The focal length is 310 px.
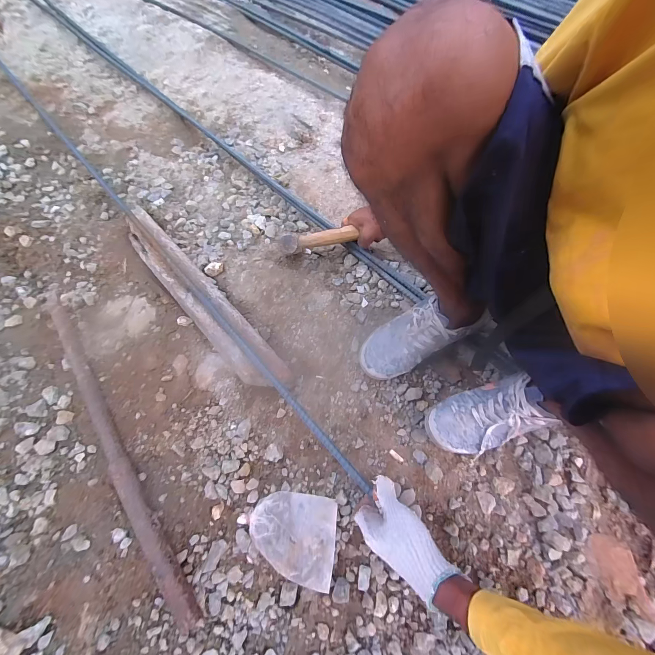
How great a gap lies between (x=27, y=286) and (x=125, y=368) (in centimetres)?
35.4

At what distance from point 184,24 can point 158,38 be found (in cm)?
12.1

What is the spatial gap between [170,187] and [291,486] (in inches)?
31.60

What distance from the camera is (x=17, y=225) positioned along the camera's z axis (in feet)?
2.565

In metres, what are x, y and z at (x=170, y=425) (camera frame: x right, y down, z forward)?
(-0.286, 0.179, 0.567)

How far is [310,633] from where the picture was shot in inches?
17.38

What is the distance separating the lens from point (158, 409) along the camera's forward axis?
58.3 centimetres

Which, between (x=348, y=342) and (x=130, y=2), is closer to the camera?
(x=348, y=342)

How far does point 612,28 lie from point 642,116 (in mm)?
56

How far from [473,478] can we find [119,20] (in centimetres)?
183.4

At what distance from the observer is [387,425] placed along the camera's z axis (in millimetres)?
572

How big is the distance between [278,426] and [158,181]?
2.422ft

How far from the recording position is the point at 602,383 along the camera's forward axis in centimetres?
25.1

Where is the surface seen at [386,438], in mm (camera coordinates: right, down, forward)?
(107, 200, 563)

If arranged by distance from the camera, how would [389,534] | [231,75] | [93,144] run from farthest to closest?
[231,75] > [93,144] > [389,534]

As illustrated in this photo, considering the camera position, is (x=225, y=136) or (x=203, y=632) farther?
(x=225, y=136)

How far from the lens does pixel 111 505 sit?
51.2 cm

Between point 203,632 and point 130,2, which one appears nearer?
point 203,632

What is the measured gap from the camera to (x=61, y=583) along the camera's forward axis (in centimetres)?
47.1

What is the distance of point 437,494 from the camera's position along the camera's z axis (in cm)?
52.1

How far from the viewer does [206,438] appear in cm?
55.9

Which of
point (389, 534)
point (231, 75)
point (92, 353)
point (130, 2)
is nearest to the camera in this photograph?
point (389, 534)

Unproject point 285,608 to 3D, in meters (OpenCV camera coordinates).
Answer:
(-0.061, 0.409, 0.452)
